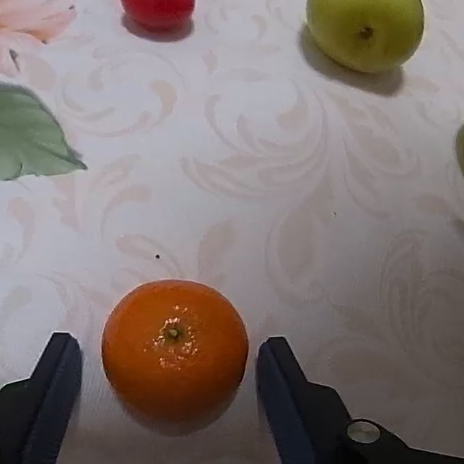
Any idea how wide the small orange mandarin near [174, 347] is? About 36 millimeters.
What is the direct line distance between the floral cloth near [245, 194] and the small orange mandarin near [174, 347]? About 70 millimeters.
